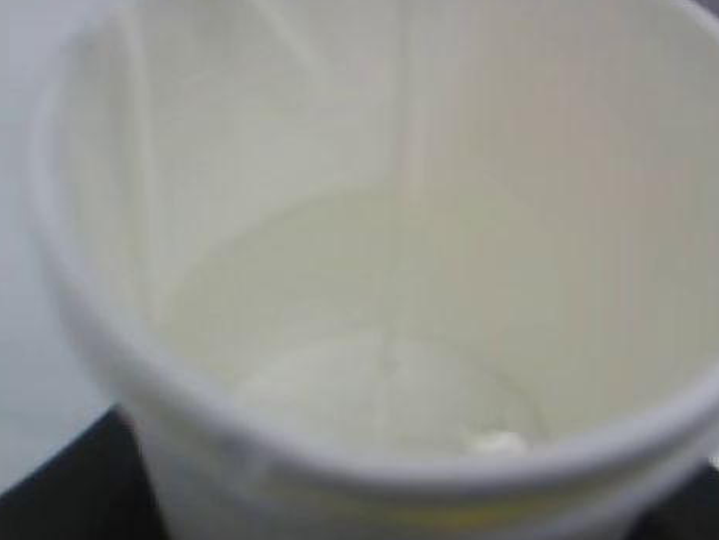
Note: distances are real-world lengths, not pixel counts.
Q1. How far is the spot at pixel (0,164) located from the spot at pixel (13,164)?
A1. ~0.5 cm

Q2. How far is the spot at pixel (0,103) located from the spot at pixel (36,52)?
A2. ~6.3 cm

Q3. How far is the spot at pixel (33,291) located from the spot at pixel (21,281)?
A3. ~0.7 cm

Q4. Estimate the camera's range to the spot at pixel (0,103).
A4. 36.7 cm from the camera.

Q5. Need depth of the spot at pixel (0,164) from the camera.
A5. Depth: 32.4 cm.

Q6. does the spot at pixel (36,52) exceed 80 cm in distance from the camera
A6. no

